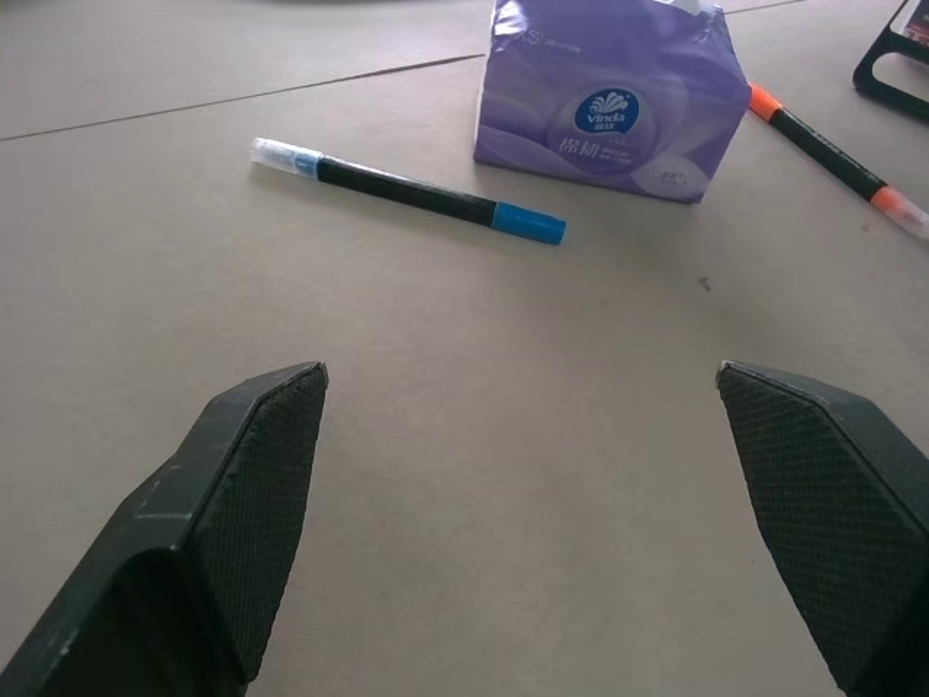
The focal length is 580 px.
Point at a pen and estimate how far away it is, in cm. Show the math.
Location: (501, 217)
Endpoints: (251, 147), (561, 233)
Apparent span = √((561 − 251)² + (233 − 147)²) = 322 px
Actual span ≈ 13.2 cm
Depth = focal length × actual span ÷ apparent span = 580 × 13.2 ÷ 322 = 23.8 cm
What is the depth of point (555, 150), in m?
0.26
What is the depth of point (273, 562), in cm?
7.3
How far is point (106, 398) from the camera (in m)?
0.16
